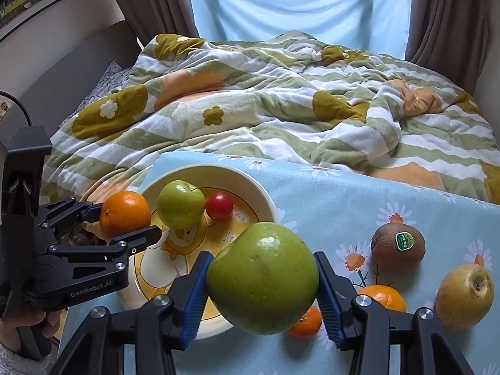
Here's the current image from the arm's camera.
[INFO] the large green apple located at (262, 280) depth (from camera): 3 in
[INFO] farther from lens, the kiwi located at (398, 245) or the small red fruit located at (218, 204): the small red fruit
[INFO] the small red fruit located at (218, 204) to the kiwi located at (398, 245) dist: 7 in
